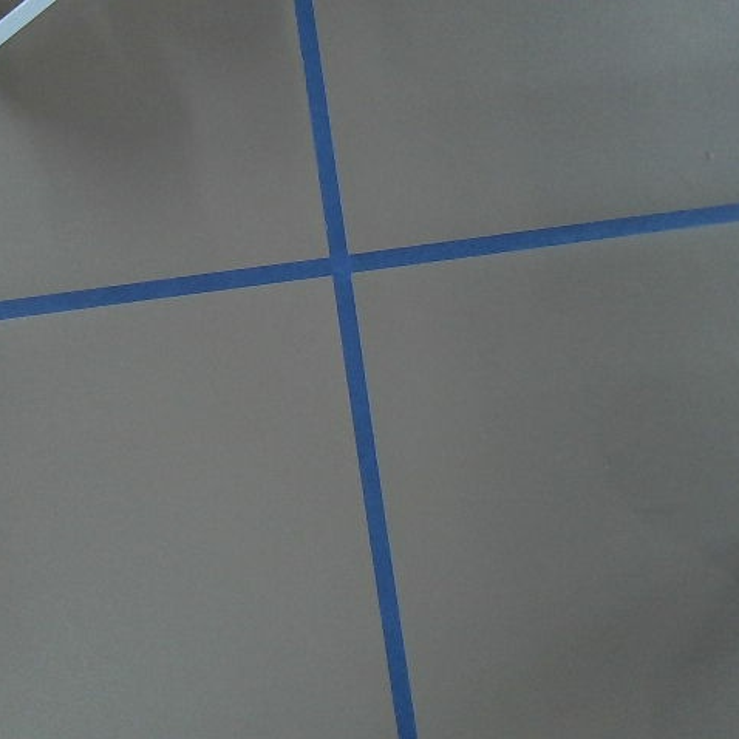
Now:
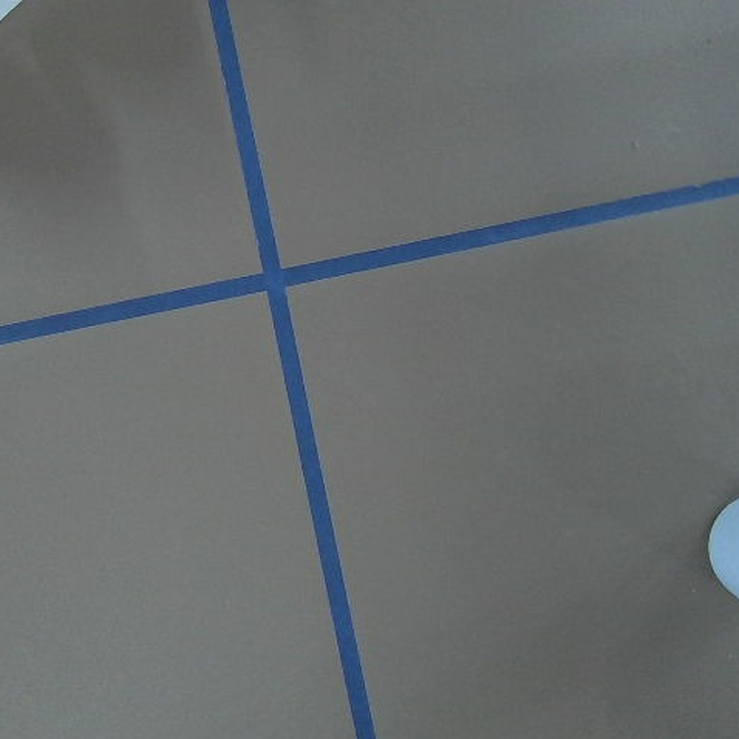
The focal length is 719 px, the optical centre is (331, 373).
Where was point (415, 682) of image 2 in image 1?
[458, 680]
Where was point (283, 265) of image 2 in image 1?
[351, 250]
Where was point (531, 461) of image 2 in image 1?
[588, 464]
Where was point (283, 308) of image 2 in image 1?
[348, 294]
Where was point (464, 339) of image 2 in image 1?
[529, 337]
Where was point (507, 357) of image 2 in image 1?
[571, 358]
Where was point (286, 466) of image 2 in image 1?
[342, 453]
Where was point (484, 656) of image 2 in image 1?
[529, 657]
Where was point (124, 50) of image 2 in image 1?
[203, 22]
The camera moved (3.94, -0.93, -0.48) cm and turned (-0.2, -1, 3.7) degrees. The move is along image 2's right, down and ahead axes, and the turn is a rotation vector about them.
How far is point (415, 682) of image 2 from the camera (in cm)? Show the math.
Same point in image 1: (458, 680)
Lens distortion: small
Without the rotation = (458, 680) rotated by (0.2, 1, -3.7) degrees = (490, 669)
Shift in x = 490 − 415 = 75 px
Pixels from centre = 490 − 331 = 159 px
Depth = (focal length × move right − pixels from centre × move ahead) ÷ shift = (719 × 3.94 − 159 × (-0.48)) ÷ 75 = (2832.86 − (-76.32)) ÷ 75 = 2909.18 ÷ 75 = 38.8 cm
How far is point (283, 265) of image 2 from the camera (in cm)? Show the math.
Same point in image 1: (351, 250)
Lens distortion: small
Without the rotation = (351, 250) rotated by (0.2, 1, -3.7) degrees = (356, 246)
Shift in x = 356 − 283 = 73 px
Pixels from centre = 356 − 331 = 25 px
Depth = (focal length × move right − pixels from centre × move ahead) ÷ shift = (719 × 3.94 − 25 × (-0.48)) ÷ 73 = (2832.86 − (-12)) ÷ 73 = 2844.86 ÷ 73 = 39.0 cm
